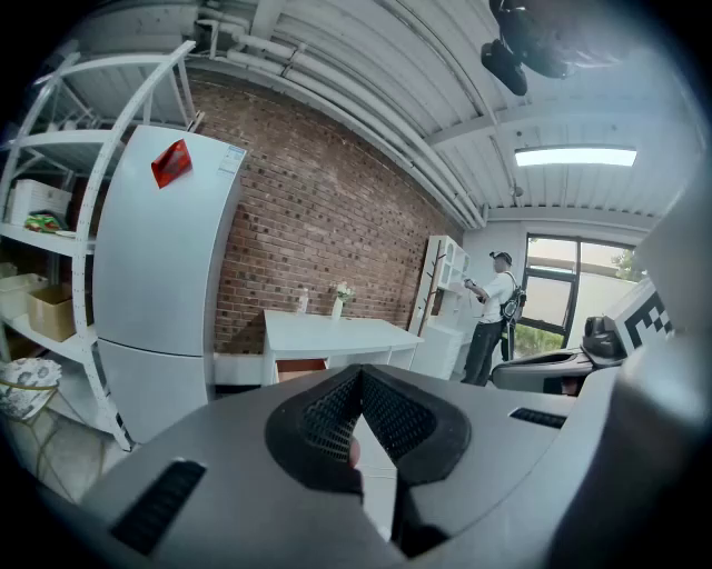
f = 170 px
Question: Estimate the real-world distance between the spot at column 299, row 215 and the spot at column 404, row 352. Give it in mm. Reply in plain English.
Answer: 1450 mm

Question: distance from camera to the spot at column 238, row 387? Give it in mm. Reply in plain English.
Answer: The spot at column 238, row 387 sits about 1033 mm away.

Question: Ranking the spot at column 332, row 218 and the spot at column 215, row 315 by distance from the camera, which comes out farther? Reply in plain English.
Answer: The spot at column 332, row 218, I'd say.

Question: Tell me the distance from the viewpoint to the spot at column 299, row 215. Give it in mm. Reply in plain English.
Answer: 1217 mm or so.

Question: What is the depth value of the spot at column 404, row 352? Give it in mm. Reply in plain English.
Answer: 1399 mm.

